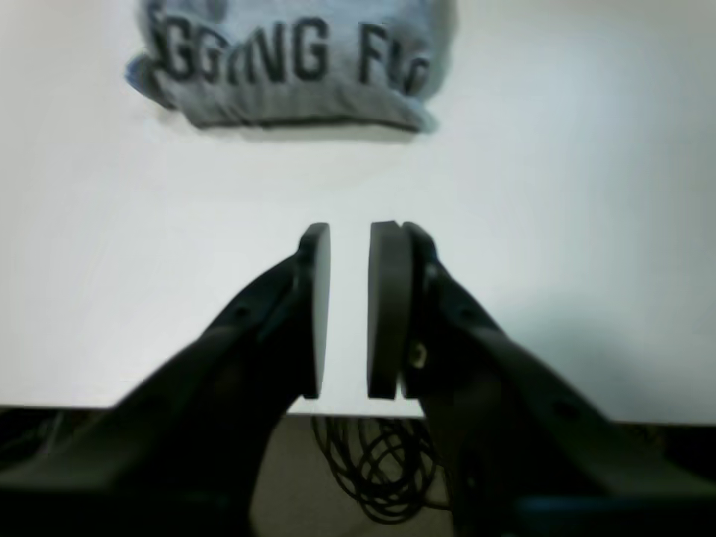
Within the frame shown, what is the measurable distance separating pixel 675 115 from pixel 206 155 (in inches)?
12.13

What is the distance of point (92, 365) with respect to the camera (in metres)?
0.248

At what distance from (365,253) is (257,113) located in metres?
0.125

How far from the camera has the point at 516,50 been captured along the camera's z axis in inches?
11.09

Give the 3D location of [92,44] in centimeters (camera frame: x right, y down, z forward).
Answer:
(-20.8, -17.5, 32.0)

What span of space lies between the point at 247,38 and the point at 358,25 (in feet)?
0.233

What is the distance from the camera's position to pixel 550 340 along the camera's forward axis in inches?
8.75

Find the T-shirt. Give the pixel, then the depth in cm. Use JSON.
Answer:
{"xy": [291, 67], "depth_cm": 25.9}

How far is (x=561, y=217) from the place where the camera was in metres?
0.241

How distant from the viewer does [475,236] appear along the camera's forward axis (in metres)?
0.244

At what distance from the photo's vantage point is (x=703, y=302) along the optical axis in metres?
0.219

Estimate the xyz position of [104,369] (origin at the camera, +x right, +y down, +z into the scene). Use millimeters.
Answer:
(-153, 61, 246)

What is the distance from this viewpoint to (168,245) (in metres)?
0.263

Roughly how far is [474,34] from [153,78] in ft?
0.749

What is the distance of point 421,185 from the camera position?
0.846 feet
